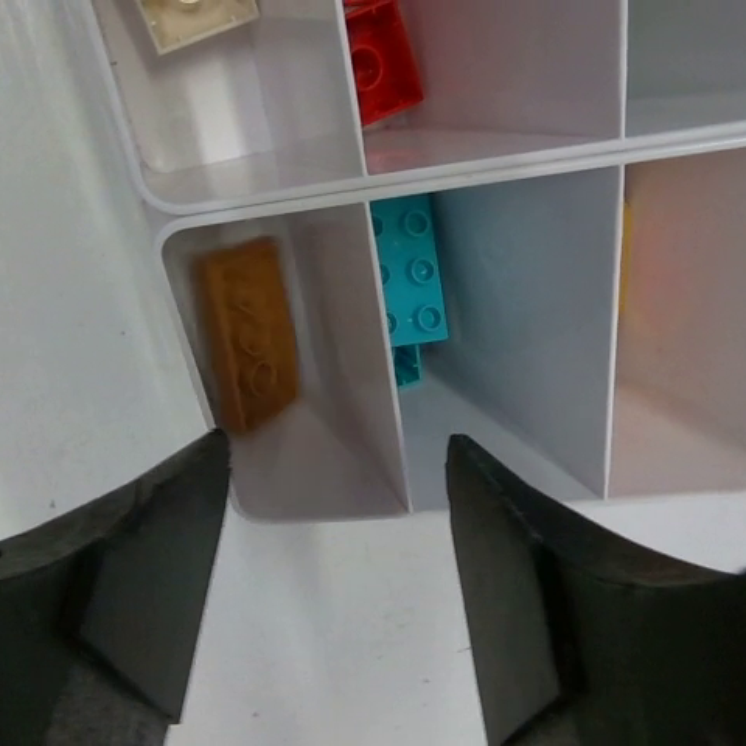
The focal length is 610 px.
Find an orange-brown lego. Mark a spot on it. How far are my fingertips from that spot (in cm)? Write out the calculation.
Where the fingertips would meet: pixel (335, 446), depth ≈ 14.9 cm
Orange-brown lego: pixel (243, 291), depth ≈ 19.1 cm
Forward = object depth − fingertip depth = 19.1 − 14.9 = 4.2 cm
Right of the fingertips ≈ -3.0 cm
Down from the fingertips ≈ -4.3 cm
Distance = √(forward² + right² + down²) = √(4.2² + (-3.0)² + (-4.3)²) = 6.7 cm
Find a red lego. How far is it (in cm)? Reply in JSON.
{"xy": [387, 81], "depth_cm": 19.3}
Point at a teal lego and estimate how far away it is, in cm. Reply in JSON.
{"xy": [401, 221], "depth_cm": 20.1}
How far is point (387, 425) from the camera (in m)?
0.168
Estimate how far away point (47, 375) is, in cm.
21.7
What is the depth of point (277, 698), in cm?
31.7
